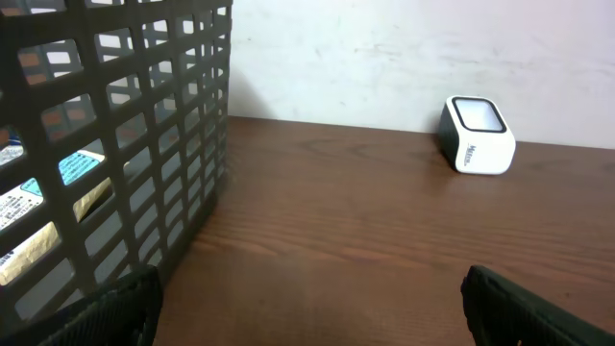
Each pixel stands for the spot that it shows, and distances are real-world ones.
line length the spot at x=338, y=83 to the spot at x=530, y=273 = 16.2 inches
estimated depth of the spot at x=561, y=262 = 13.2 inches
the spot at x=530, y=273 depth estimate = 12.6 inches
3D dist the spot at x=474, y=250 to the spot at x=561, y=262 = 3.6 inches
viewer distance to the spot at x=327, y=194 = 16.4 inches
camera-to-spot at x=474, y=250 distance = 13.5 inches
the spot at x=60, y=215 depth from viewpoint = 5.4 inches
